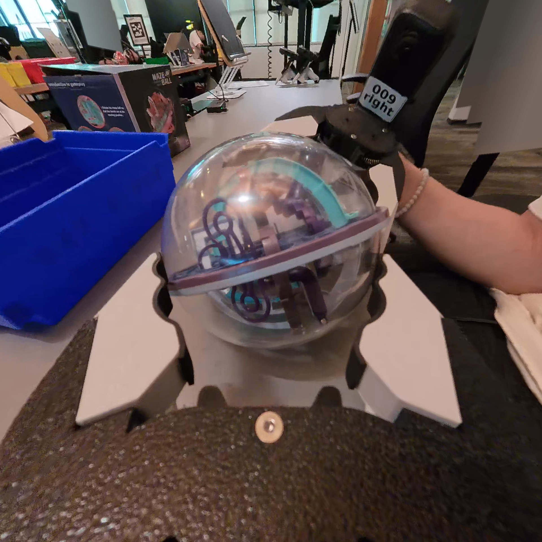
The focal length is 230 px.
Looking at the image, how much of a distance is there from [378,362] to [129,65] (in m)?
0.685

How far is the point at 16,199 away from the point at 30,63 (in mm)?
1945

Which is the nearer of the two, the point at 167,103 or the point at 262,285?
the point at 262,285

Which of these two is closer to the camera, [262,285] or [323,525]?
[323,525]

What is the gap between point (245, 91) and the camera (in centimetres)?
125.9

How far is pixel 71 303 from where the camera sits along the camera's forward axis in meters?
0.242

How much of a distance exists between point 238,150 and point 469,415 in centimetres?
14.4

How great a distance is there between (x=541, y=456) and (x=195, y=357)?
0.296 m

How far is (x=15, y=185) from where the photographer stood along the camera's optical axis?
33.1cm

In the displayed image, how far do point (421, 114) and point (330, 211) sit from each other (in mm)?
1174

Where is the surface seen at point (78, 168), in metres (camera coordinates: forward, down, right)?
(0.410, -0.184, -0.346)

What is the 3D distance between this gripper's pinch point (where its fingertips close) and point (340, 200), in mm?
54

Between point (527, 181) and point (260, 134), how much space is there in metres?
2.910

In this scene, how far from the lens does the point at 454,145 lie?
2.629 m

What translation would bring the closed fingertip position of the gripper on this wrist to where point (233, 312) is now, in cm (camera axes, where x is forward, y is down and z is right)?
(-3.4, 3.6, -1.9)

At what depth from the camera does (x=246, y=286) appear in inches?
4.35

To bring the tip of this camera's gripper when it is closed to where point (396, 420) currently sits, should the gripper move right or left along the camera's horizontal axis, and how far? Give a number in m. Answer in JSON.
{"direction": "right", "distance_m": 0.033}

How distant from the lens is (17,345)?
218 millimetres

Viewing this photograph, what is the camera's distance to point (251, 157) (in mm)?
126

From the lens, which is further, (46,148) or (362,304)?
(46,148)

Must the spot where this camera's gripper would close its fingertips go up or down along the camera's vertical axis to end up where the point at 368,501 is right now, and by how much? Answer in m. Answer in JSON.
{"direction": "down", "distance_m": 0.055}

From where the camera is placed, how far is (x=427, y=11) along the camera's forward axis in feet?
0.496

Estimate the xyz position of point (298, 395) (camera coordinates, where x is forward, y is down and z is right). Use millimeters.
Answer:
(178, 98, 22)

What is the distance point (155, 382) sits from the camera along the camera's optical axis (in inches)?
2.45

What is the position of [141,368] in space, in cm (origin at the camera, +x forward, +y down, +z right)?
(6.6, 2.8, -3.7)

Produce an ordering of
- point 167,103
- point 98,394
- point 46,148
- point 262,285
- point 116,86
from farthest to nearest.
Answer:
point 167,103
point 116,86
point 46,148
point 262,285
point 98,394

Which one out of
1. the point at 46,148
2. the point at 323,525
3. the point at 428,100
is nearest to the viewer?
the point at 323,525
